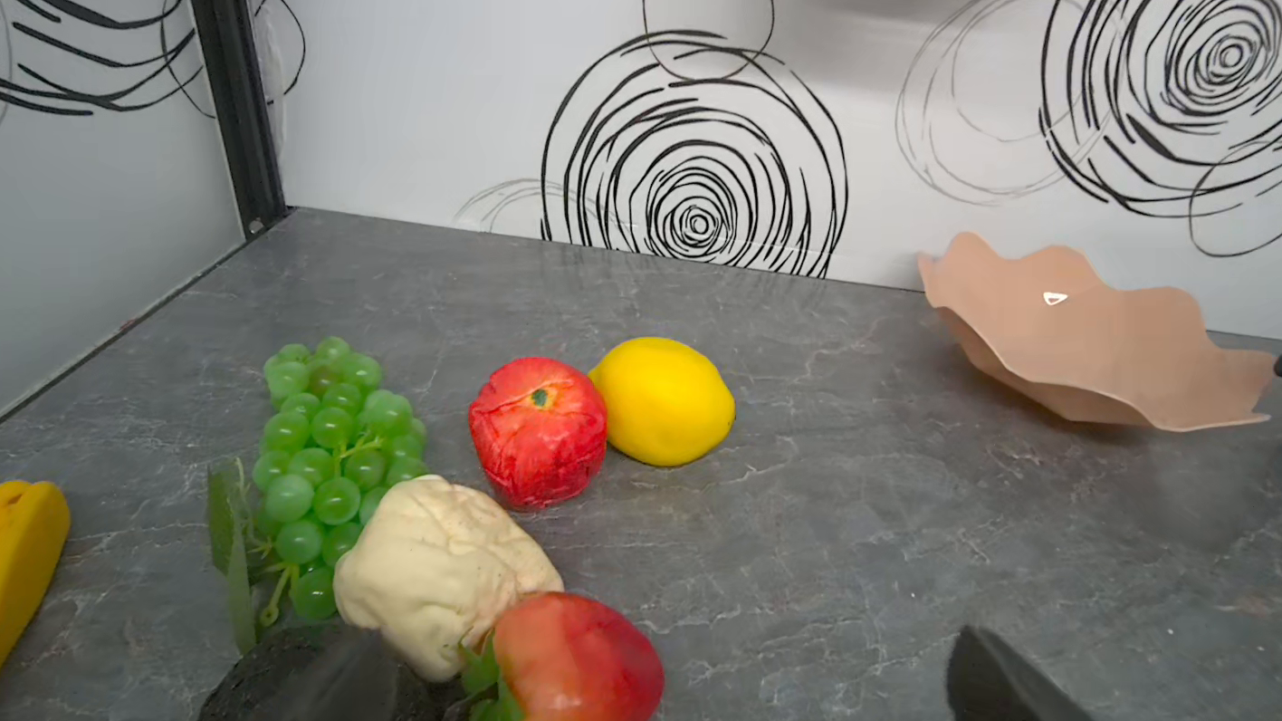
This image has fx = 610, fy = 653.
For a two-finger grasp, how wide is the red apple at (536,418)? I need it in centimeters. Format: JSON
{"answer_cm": 6.3}

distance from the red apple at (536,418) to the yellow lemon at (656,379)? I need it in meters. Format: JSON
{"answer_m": 0.078}

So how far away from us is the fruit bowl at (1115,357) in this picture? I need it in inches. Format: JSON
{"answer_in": 20.5}

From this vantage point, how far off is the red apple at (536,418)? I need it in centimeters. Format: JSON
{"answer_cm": 28.9}

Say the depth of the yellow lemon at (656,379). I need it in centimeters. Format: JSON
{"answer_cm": 34.3}

